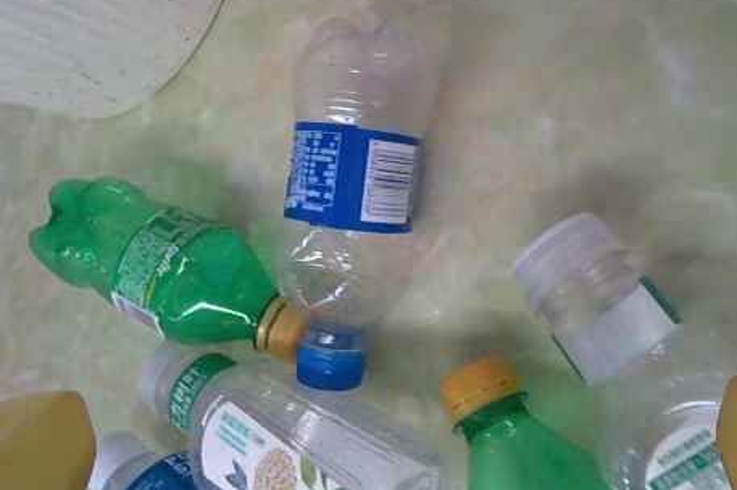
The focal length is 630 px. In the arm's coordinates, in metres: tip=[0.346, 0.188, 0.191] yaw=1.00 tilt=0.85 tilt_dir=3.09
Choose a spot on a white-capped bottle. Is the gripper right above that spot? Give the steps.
White-capped bottle: at (657, 377)
Going straight down, the gripper lands at: (605, 375)
Gap right in the image ≈ 0.016 m
Gap up in the image ≈ -0.001 m
Image right, in the arm's axes = (cos(yaw), sin(yaw)) = (cos(1.00), sin(1.00)) = (0.540, 0.841)
Image up, in the arm's axes = (-sin(yaw), cos(yaw)) = (-0.841, 0.540)
Move = gap right × image right + gap up × image up = 0.016 × (0.540, 0.841) + (-0.001) × (-0.841, 0.540) = (0.009, 0.013) m
Target = tip + move = (0.346, 0.188) + (0.009, 0.013) = (0.355, 0.201) m
Distance to move = √(0.009² + 0.013²) = 0.016 m
Lined up (within 0.02 m)? 0.016 < 0.02, so yes
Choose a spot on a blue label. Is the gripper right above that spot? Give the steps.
Blue label: at (352, 176)
Going straight down, the gripper lands at: (605, 375)
Gap right in the image ≈ -0.087 m
Gap up in the image ≈ 0.077 m
Image right, in the arm's axes = (cos(yaw), sin(yaw)) = (cos(1.00), sin(1.00)) = (0.540, 0.841)
Image up, in the arm's axes = (-sin(yaw), cos(yaw)) = (-0.841, 0.540)
Move = gap right × image right + gap up × image up = -0.087 × (0.540, 0.841) + 0.077 × (-0.841, 0.540) = (-0.112, -0.032) m
Target = tip + move = (0.346, 0.188) + (-0.112, -0.032) = (0.234, 0.156) m
Distance to move = √((-0.112)² + (-0.032)²) = 0.116 m
Lined up (within 0.02 m)? 0.116 ≥ 0.02, so no
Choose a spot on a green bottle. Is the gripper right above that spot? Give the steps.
Green bottle: at (173, 269)
Going straight down, the gripper lands at: (605, 375)
Gap right in the image ≈ -0.189 m
Gap up in the image ≈ 0.048 m
Image right, in the arm's axes = (cos(yaw), sin(yaw)) = (cos(1.00), sin(1.00)) = (0.540, 0.841)
Image up, in the arm's axes = (-sin(yaw), cos(yaw)) = (-0.841, 0.540)
Move = gap right × image right + gap up × image up = -0.189 × (0.540, 0.841) + 0.048 × (-0.841, 0.540) = (-0.142, -0.133) m
Target = tip + move = (0.346, 0.188) + (-0.142, -0.133) = (0.204, 0.055) m
Distance to move = √((-0.142)² + (-0.133)²) = 0.195 m
Lined up (within 0.02 m)? 0.195 ≥ 0.02, so no
